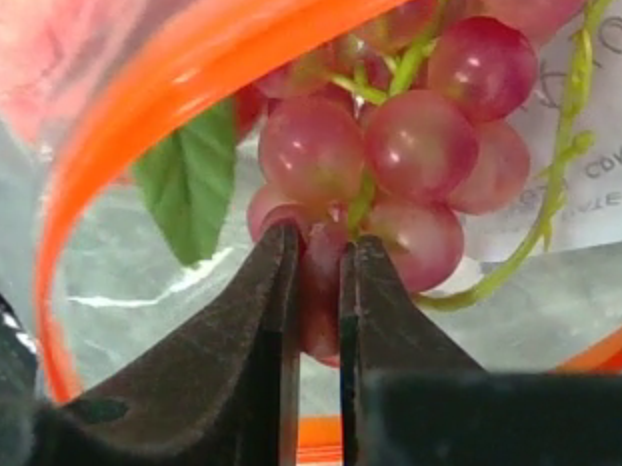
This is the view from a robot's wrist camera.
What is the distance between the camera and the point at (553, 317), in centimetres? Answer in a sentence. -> The camera is separated from the point at (553, 317) by 20.5cm.
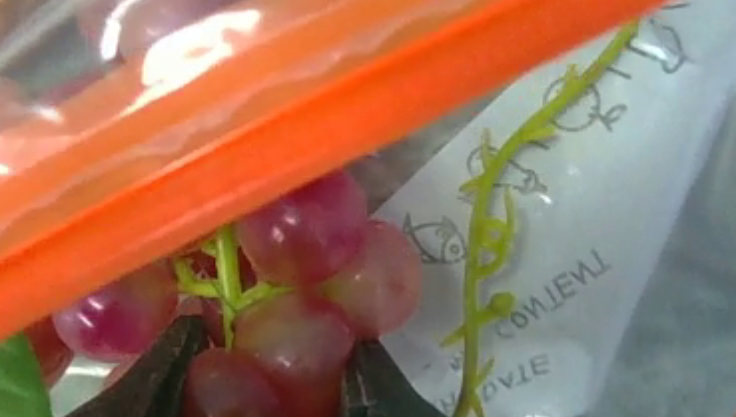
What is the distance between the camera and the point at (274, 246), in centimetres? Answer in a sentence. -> The camera is separated from the point at (274, 246) by 12.9cm.
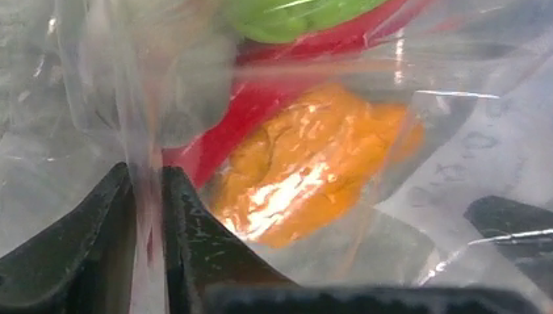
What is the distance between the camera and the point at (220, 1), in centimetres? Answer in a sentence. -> The camera is separated from the point at (220, 1) by 15.8cm.
